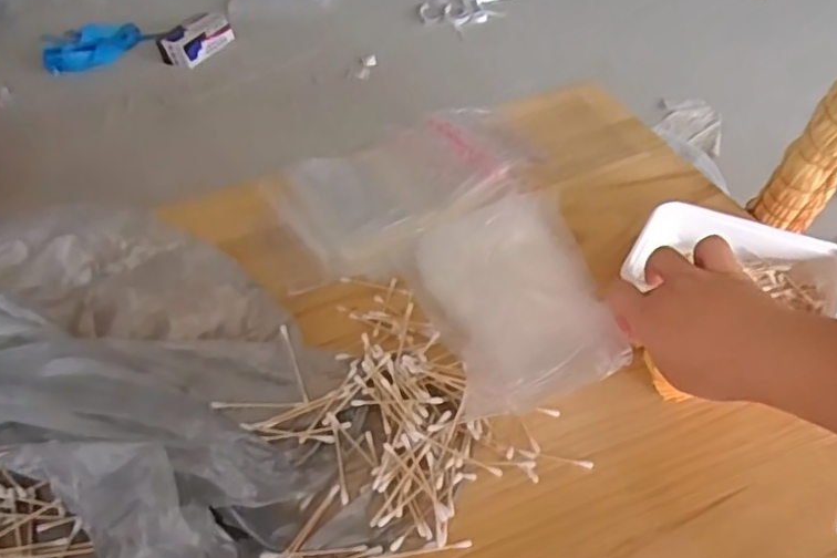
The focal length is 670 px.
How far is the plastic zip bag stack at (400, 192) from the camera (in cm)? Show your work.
Edges: (292, 232), (526, 148)
Physical size ≈ 26.5 cm
Size in pixels = √((526 − 292)² + (232 − 148)²) = 249 px
Depth = focal length × physical size / size in pixels = 670 × 26.5 / 249 = 71.3 cm
